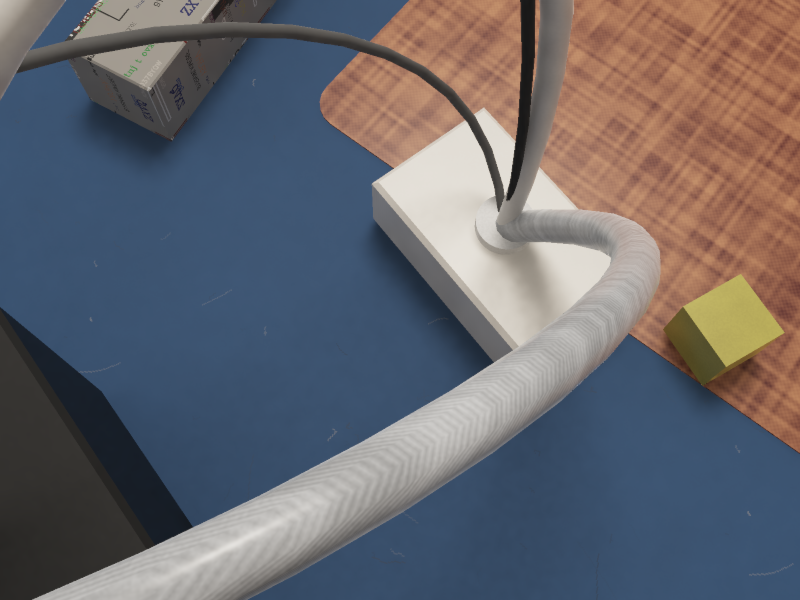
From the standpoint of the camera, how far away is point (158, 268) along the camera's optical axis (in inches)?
14.67

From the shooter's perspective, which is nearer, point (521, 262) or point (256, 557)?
point (256, 557)

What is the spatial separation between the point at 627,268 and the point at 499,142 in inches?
6.79

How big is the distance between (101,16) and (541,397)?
0.296 m

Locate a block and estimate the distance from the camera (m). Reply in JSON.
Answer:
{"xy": [722, 329], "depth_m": 0.335}

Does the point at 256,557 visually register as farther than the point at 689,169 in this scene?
No

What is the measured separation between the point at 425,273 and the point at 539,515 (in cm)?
10.4

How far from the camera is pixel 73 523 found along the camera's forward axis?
0.772 ft

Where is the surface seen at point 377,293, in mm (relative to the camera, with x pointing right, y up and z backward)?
(-9, 3, -369)

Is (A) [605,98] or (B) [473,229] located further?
(A) [605,98]

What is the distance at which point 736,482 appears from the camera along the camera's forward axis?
1.127ft

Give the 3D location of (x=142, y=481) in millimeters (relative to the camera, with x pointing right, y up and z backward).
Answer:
(-84, -59, -291)

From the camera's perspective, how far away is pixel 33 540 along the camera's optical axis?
0.767 feet

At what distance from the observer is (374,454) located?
128 mm

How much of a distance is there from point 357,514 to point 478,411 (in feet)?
0.085

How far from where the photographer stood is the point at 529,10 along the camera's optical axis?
19.8 centimetres

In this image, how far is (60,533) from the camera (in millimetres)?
234

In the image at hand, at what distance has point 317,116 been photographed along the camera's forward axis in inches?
15.69
